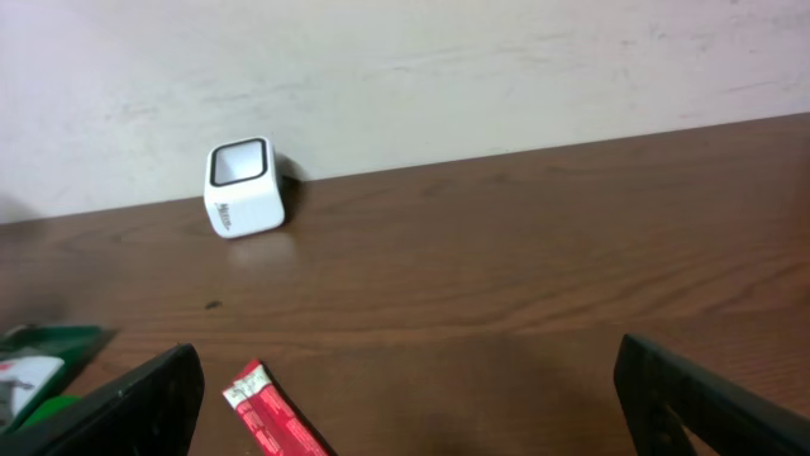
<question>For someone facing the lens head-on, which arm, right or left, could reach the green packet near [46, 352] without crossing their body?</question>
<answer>Right.</answer>
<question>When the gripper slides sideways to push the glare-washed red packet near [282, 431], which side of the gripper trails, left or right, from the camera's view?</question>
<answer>Right.</answer>
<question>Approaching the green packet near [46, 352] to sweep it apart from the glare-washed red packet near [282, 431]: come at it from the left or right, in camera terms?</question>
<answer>Right.</answer>
